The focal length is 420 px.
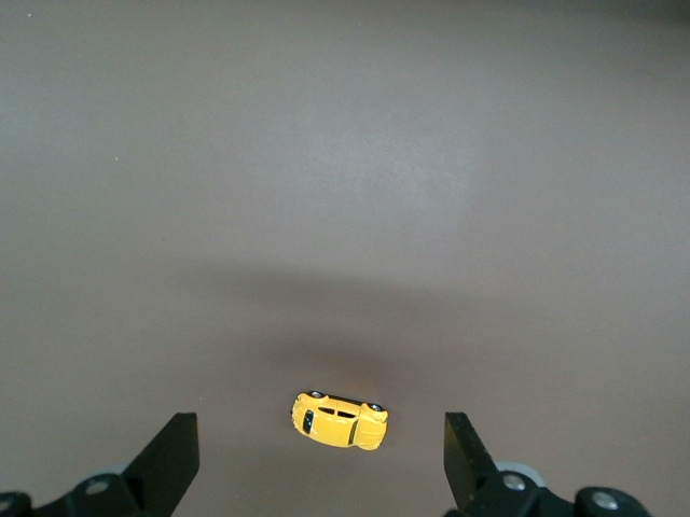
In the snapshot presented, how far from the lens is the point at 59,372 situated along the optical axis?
18.88 inches

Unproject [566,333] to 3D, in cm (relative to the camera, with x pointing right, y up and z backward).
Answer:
(24.0, -7.7, -45.6)

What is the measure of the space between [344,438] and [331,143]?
1.027 feet

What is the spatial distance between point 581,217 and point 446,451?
385 millimetres

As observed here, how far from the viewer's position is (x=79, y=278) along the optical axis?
0.467 m

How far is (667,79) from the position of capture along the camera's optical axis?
1.392 ft

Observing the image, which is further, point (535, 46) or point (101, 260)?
point (101, 260)

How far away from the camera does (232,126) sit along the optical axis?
1.455 ft

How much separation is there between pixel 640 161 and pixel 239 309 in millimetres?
457

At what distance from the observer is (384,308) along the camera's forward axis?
0.460m

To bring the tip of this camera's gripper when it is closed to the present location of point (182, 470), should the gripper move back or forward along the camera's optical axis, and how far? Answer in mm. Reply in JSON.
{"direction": "back", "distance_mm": 28}

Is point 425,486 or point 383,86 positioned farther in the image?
point 425,486

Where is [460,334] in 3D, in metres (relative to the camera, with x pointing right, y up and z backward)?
(0.124, -0.079, -0.460)

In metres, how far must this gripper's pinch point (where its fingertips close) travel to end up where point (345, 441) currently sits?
0.304

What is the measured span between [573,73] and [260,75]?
324 millimetres

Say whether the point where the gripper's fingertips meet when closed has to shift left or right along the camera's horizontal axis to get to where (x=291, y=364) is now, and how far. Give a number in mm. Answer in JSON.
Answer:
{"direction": "left", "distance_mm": 54}

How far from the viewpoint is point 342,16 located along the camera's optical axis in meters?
0.428

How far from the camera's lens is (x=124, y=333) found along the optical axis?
1.550 feet

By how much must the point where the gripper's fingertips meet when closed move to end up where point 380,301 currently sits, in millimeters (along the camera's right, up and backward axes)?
(45, 21, -295)

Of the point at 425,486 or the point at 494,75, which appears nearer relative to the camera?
the point at 494,75

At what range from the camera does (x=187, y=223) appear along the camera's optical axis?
0.457 metres

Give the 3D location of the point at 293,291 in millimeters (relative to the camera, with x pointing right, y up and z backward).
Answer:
(-60, -31, -461)

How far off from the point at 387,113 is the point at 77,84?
0.334m

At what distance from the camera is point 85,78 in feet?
1.452

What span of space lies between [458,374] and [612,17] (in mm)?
402
